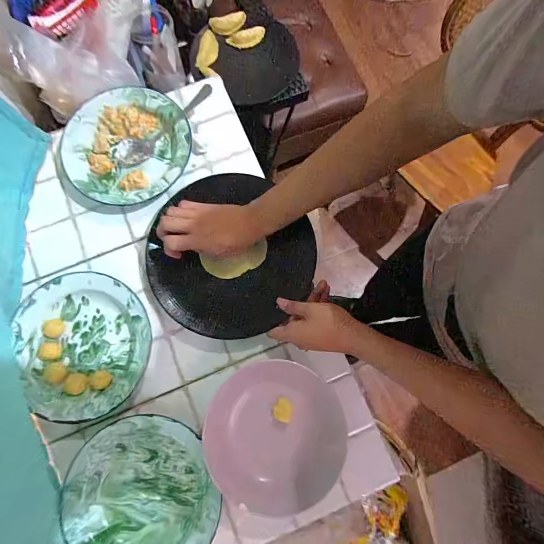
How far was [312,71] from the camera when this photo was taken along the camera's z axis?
118.2 cm

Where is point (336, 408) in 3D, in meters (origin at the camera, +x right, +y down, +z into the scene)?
(0.098, 0.208, 0.486)

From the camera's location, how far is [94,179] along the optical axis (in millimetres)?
549

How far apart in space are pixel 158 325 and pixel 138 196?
0.214 meters

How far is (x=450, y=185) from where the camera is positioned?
1.037 metres

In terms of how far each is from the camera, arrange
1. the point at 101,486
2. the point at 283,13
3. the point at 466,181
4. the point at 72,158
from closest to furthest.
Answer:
the point at 101,486, the point at 72,158, the point at 466,181, the point at 283,13

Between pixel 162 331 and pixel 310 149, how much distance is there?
3.073ft

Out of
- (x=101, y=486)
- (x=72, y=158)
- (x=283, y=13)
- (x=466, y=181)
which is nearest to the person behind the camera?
(x=101, y=486)

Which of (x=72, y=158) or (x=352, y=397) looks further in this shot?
(x=72, y=158)

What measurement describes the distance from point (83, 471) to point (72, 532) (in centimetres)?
7.4

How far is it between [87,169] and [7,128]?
12.6 centimetres

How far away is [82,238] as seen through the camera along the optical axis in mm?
543

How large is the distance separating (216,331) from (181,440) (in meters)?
0.159

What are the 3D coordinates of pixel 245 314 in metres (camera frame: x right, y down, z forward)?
(-0.042, 0.067, 0.504)

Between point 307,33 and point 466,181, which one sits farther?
point 307,33

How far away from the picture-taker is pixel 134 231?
0.545 metres

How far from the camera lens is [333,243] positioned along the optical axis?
1.465 m

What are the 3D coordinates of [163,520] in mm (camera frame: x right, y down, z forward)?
(-155, 355, 457)

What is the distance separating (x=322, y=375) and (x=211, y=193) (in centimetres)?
34.6

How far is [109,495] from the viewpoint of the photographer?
462 millimetres

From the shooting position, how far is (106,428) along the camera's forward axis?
1.497 ft

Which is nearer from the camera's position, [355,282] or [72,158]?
[72,158]

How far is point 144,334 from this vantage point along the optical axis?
0.493 meters
